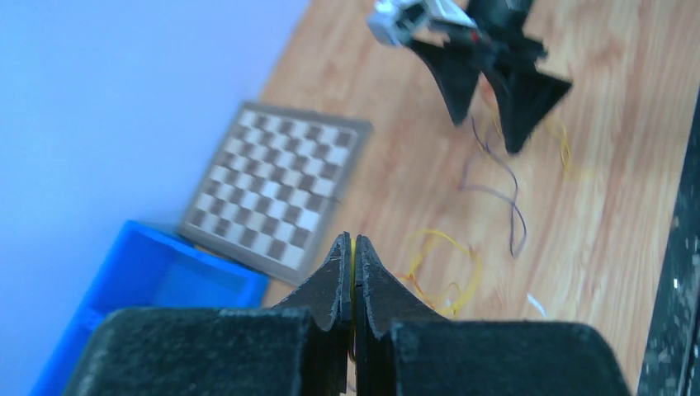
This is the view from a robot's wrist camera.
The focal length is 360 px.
- pixel (x=645, y=168) distance to camera: 44.8 cm
- pixel (x=188, y=214) depth from viewpoint: 65.3 cm
- closer one (pixel (x=267, y=154), pixel (x=598, y=324)): Pixel (x=598, y=324)
- pixel (x=268, y=237) camera depth: 57.6 cm
- sensor-to-pixel (x=494, y=97) distance: 55.6 cm
